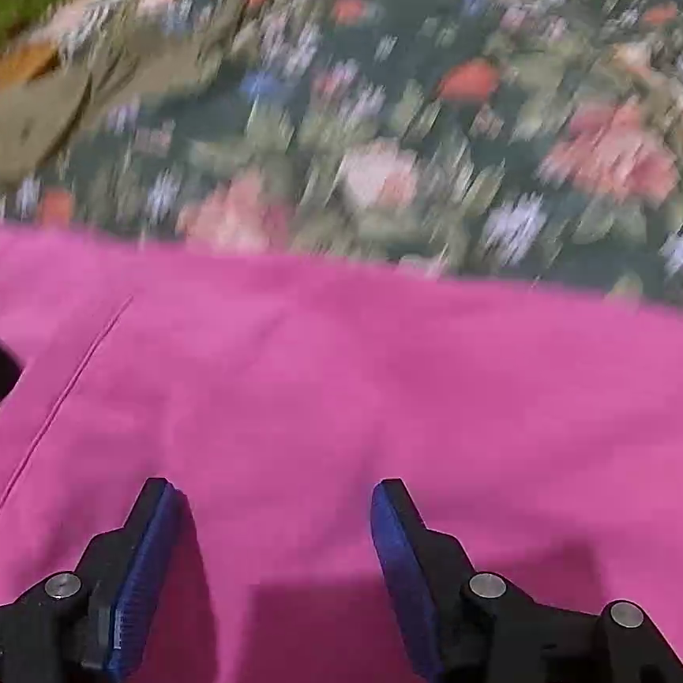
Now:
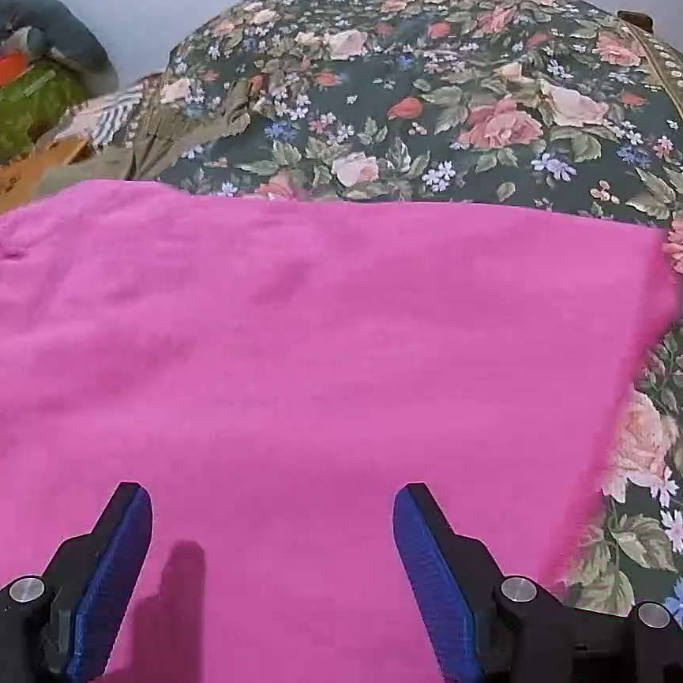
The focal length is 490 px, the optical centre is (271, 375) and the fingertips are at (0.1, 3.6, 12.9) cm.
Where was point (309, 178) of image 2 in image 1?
[300, 185]
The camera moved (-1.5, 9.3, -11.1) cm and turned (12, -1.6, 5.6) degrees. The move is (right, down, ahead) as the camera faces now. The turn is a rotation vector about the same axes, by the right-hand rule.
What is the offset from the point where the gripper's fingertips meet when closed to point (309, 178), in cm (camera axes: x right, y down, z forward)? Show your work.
Same point in image 1: (300, 185)
Lens distortion: small
Without the rotation = (300, 185) rotated by (-12, 1.6, -5.6) degrees = (299, 293)
Disparity in y = 293 - 178 = 115 px
Pixels from centre = 293 - 375 = -82 px
Depth = (focal length * move down - pixels from centre * move ahead) / disparity = (490 * 9.3 - (-82) * (-11.1)) / 115 = (4557 - 910.2) / 115 = 3646.8 / 115 = 31.7 cm
Right of the camera ~ 2.7 cm
Down from the camera ~ -13.5 cm
Offset = (right, down, depth) - fingertips = (2.7, -13.5, 31.7) - (0.1, 3.6, 12.9) = (2.6, -17.1, 18.8) cm
Between the fingers? no
